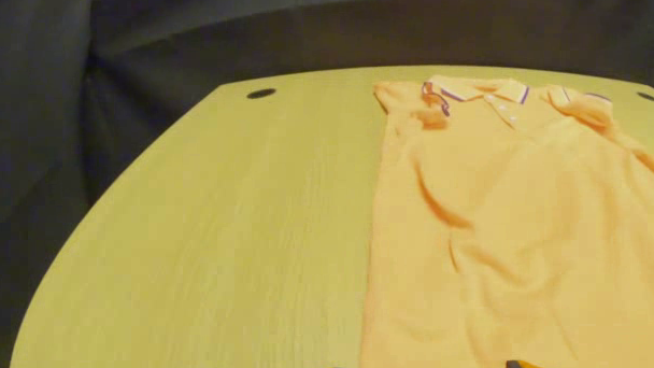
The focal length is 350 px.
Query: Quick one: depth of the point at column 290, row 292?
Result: 226 millimetres
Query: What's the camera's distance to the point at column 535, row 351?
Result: 146 millimetres
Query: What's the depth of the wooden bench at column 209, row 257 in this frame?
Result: 271 millimetres
